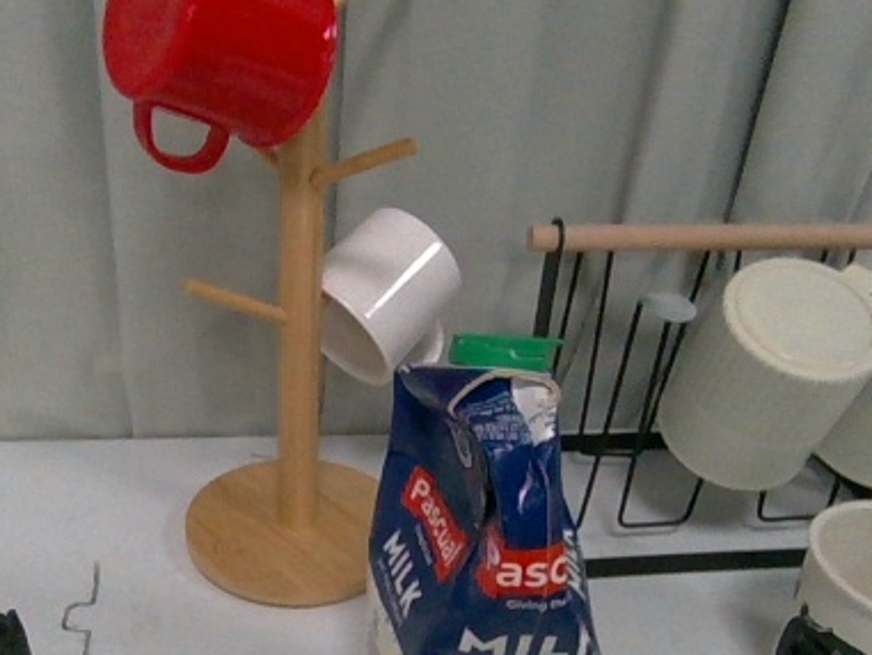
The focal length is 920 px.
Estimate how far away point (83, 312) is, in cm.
54.2
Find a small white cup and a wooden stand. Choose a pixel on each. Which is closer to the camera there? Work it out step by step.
Small white cup: at (390, 278), depth ≈ 45.5 cm
Wooden stand: at (273, 530), depth ≈ 50.9 cm
Depths: 45.5 < 50.9
Answer: small white cup
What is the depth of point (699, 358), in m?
0.450
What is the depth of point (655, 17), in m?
0.473
